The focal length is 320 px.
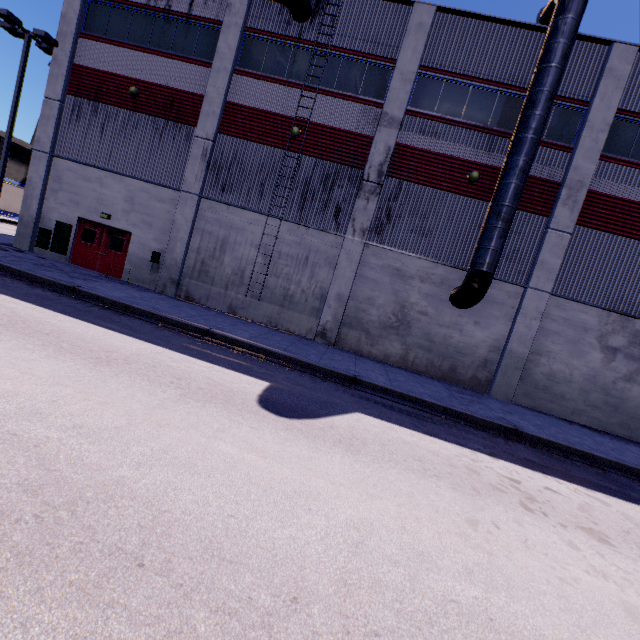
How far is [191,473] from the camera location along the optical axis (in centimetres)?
384

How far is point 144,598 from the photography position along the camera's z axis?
2354mm

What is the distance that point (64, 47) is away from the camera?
50.1ft

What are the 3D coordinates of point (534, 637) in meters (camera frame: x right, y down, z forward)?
(2.01, 2.97, 3.00)

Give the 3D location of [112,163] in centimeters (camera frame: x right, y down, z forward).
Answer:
(-1007, -759, 1552)

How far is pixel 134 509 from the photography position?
3.09 metres

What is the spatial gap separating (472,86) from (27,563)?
18.3 meters

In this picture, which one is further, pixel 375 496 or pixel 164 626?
pixel 375 496

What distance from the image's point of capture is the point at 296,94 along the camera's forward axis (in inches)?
564

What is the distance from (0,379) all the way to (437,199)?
48.3 ft

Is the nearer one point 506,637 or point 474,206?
point 506,637

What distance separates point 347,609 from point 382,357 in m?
12.1

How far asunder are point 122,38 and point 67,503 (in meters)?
20.7

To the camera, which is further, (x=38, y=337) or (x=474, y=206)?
(x=474, y=206)

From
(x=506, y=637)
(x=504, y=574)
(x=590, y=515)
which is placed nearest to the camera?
(x=506, y=637)

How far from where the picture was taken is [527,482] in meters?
6.53

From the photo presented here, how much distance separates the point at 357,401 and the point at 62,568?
268 inches

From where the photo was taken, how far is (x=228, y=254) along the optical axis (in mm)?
15102

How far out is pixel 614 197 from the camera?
42.9 feet

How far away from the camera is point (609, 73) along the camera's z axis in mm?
12656

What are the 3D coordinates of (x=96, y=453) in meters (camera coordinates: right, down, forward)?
(-2.58, 1.54, 3.70)

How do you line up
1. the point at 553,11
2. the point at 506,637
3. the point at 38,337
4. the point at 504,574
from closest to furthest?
the point at 506,637
the point at 504,574
the point at 38,337
the point at 553,11

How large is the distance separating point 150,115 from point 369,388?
633 inches
